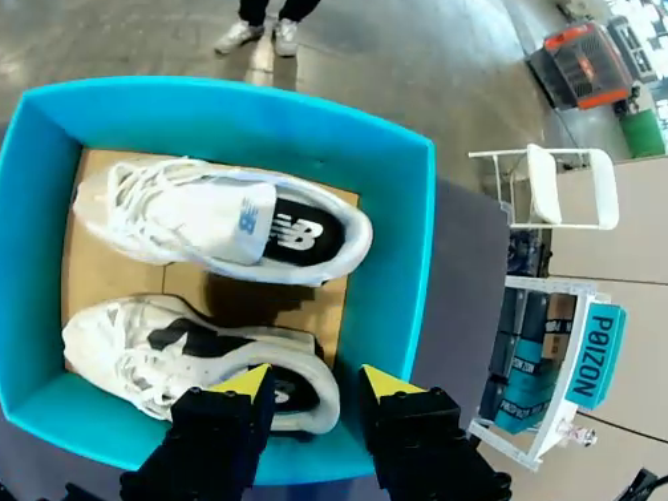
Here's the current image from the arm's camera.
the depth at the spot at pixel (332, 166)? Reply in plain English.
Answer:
Around 272 millimeters.
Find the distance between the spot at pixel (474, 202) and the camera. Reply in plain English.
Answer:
I'd estimate 422 millimeters.
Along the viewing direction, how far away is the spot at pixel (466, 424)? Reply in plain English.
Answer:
423 millimeters, roughly.
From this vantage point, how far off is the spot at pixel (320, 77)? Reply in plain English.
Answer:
The spot at pixel (320, 77) sits about 1159 millimeters away.
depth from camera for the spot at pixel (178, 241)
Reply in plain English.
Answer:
Around 182 millimeters.
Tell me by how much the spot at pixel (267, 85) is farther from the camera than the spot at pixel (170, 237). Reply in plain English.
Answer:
892 millimeters.
